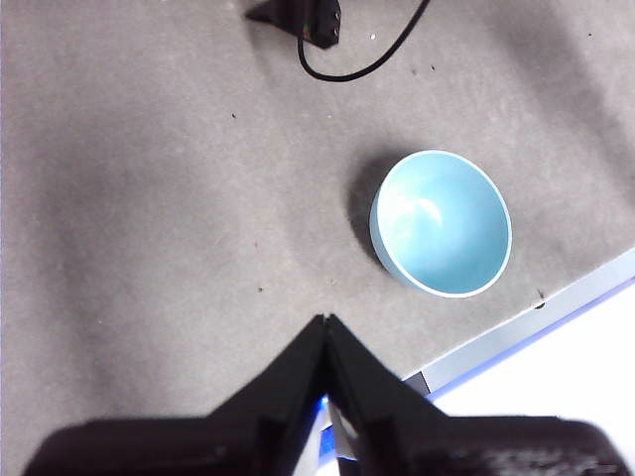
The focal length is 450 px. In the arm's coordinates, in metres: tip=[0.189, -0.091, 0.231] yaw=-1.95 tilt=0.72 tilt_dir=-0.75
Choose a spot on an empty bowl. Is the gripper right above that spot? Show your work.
Empty bowl: pixel (442, 223)
Spot straight below the gripper: (235, 367)
Offset right in the picture ≈ 0.177 m
Offset up in the picture ≈ 0.124 m
Picture right, in the arm's axes = (cos(yaw), sin(yaw)) = (cos(-1.95), sin(-1.95)) = (-0.370, -0.929)
Picture up, in the arm's axes = (-sin(yaw), cos(yaw)) = (0.929, -0.370)
Move = offset right × picture right + offset up × picture up = 0.177 × (-0.370, -0.929) + 0.124 × (0.929, -0.370) = (0.050, -0.210) m
New position = tip + move = (0.189, -0.091) + (0.050, -0.210) = (0.239, -0.301) m
Distance to move = √(0.050² + (-0.210)²) = 0.216 m
Lined up (within 0.02 m)? 0.216 ≥ 0.02, so no
